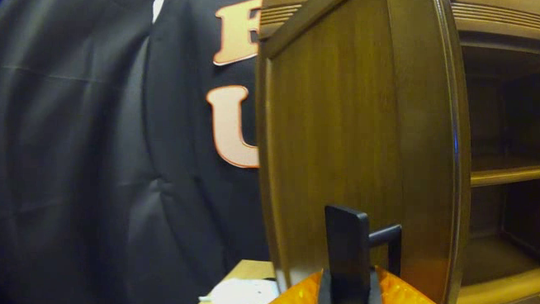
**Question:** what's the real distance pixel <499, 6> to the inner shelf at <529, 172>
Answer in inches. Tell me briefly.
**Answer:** distance from pixel <499, 6> to the inner shelf at <529, 172> is roughly 12.4 in

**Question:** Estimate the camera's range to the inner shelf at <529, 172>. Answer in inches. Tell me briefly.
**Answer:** The depth of the inner shelf at <529, 172> is 9.9 in.

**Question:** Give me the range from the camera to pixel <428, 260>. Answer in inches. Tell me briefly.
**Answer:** Looking through the camera, pixel <428, 260> is about 4.4 in away.

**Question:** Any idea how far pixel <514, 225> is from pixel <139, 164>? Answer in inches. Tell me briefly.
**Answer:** Pixel <514, 225> and pixel <139, 164> sit about 49.1 in from each other.

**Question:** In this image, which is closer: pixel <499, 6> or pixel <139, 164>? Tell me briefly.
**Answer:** The nearer to the camera, of pixel <499, 6> and pixel <139, 164>, is pixel <499, 6>.

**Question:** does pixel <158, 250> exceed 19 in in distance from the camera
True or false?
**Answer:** true

